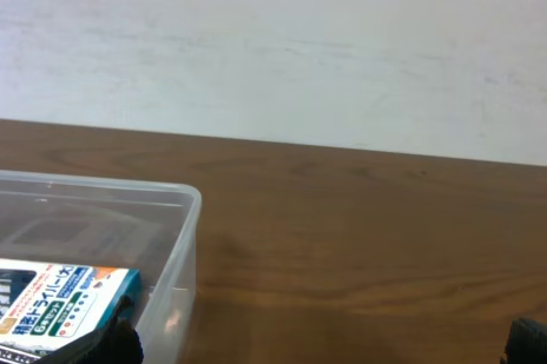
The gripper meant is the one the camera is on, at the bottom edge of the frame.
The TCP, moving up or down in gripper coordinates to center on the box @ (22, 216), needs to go 2.2 in down.
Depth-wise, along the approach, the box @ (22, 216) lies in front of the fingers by 7.5 in.
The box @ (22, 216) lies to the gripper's left.
